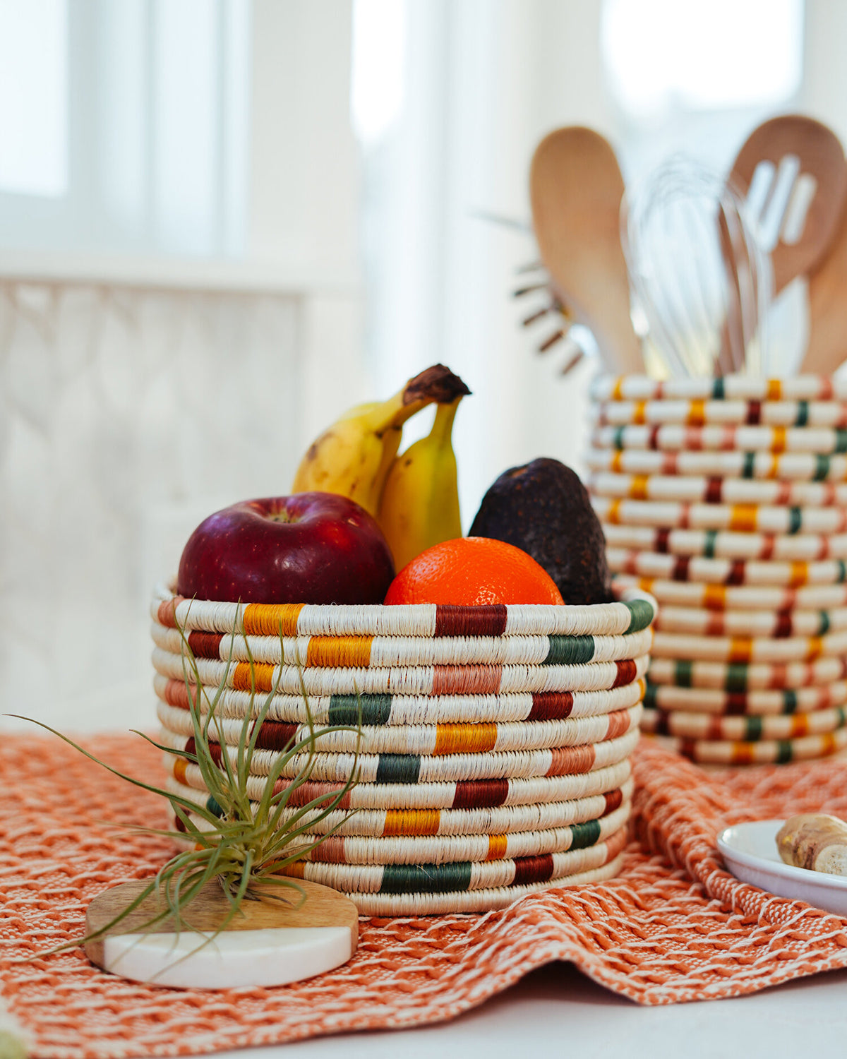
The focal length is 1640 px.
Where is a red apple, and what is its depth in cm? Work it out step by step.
Location: (287, 552)
Edge pixels: (181, 558), (389, 550)
Size in pixels = sqrt((389 - 181)**2 + (558 - 550)**2) = 208 px
Real size ~ 8.1 cm
Distance = focal length * real size / size in pixels = 1640 * 8.1 / 208 = 63.9 cm
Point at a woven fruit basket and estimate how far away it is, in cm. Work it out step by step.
Location: (427, 736)
Edge pixels: (156, 685), (630, 774)
Size in pixels = sqrt((630 - 156)**2 + (774 - 685)**2) = 482 px
Real size ~ 17.9 cm
Distance = focal length * real size / size in pixels = 1640 * 17.9 / 482 = 60.9 cm
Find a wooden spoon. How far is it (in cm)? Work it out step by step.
Location: (584, 238)
Edge pixels: (559, 130), (616, 370)
Size in pixels = sqrt((616 - 559)**2 + (370 - 130)**2) = 247 px
Real size ~ 13.1 cm
Distance = focal length * real size / size in pixels = 1640 * 13.1 / 247 = 87.0 cm
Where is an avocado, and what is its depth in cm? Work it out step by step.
Location: (550, 527)
Edge pixels: (502, 474), (612, 597)
Size in pixels = sqrt((612 - 502)**2 + (597 - 474)**2) = 165 px
Real size ~ 7.0 cm
Distance = focal length * real size / size in pixels = 1640 * 7.0 / 165 = 69.6 cm
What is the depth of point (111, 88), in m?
1.108
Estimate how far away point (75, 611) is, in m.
1.078
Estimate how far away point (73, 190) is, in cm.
108.4
